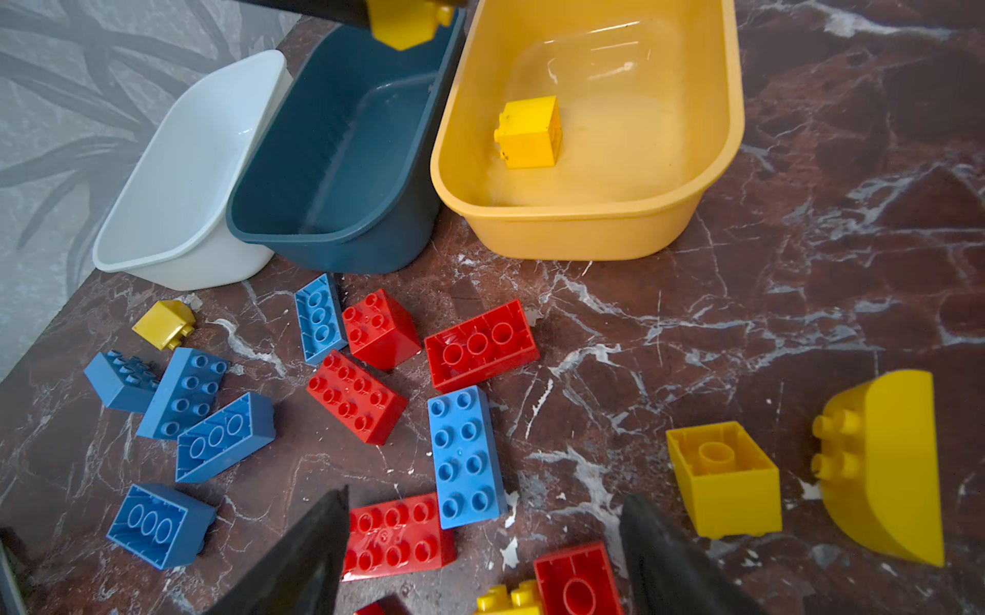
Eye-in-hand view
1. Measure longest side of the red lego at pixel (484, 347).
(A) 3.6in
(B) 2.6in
B
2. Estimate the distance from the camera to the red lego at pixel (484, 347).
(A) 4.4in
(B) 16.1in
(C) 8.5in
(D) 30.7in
C
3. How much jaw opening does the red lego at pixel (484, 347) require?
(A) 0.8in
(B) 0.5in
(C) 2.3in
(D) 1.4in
D
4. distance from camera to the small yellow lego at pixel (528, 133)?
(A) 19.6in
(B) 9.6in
B
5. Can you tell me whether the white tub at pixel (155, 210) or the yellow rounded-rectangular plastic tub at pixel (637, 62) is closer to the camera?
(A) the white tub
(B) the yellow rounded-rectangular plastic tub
B
